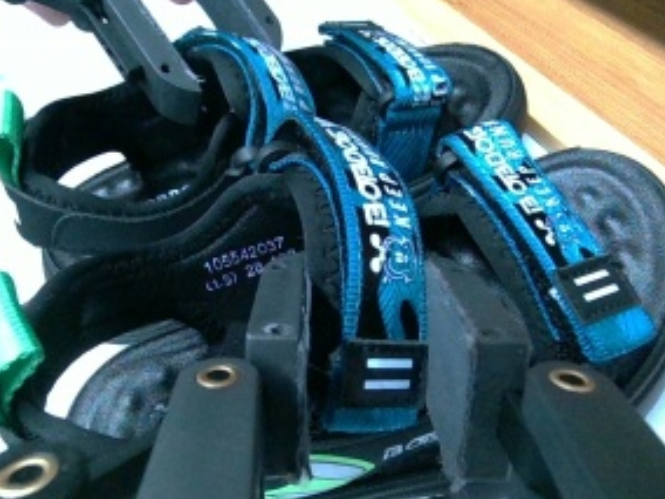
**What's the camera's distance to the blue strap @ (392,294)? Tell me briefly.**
Approximately 0.097 m.

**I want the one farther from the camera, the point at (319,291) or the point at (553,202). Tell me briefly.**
The point at (553,202) is the farther one.

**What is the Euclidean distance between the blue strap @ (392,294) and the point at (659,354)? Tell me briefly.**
Estimated: 0.081 m.

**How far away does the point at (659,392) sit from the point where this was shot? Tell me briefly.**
Depth: 0.135 m.

